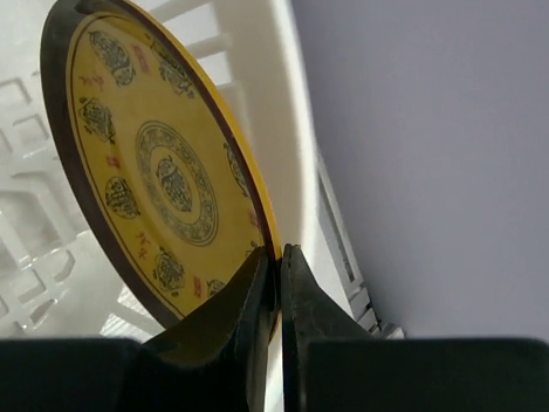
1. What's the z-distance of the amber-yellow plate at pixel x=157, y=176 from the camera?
0.187 meters.
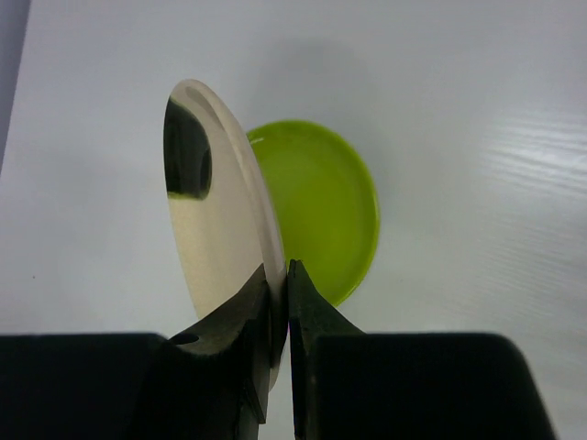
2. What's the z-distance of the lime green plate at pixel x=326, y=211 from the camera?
0.268 meters.
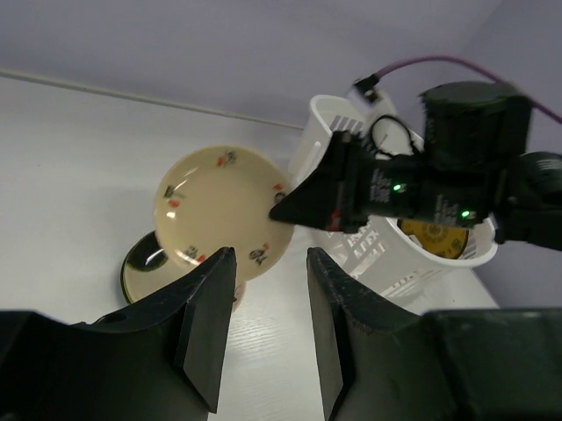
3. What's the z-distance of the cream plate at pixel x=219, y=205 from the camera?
0.379 meters.
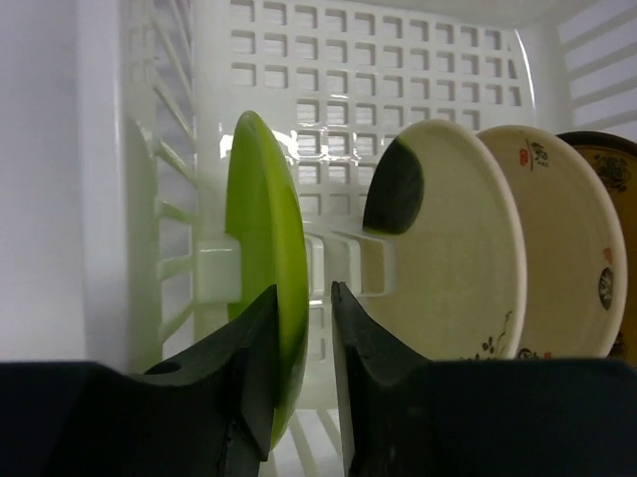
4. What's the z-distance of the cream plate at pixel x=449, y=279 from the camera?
0.206 meters.
